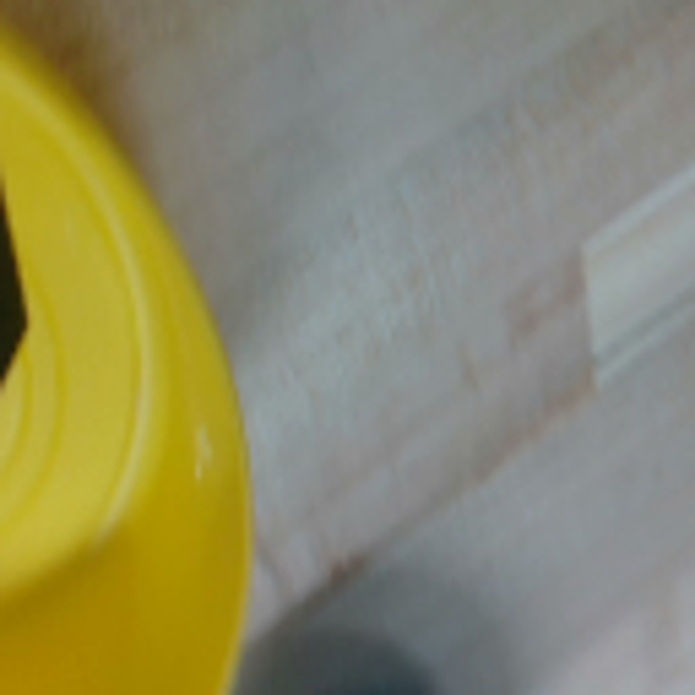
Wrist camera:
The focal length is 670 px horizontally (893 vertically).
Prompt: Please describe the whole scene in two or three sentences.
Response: A smooth yellow object with a rounded outer edge occupies the left side of the view and is cut off by the frame. The rest of the view is largely a pale greyish surface with a wood-like grain and diagonal lines, with a lighter strip at the right edge. A dark, blurred patch is visible at the bottom.

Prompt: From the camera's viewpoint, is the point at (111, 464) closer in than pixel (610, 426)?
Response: yes

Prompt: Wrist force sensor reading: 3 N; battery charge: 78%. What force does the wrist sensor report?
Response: The wrist sensor reports a force of 3 N.

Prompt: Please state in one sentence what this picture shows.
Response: The picture shows a close, somewhat blurred view of a glossy, curved yellow object at the left, with a pale, wood-like surface beside it.

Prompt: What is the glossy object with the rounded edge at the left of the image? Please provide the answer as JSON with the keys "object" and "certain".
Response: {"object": "a curved yellow item, only partly in view, with a dark area at the left edge of the frame", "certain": false}

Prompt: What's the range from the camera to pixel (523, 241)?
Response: 16.1cm.

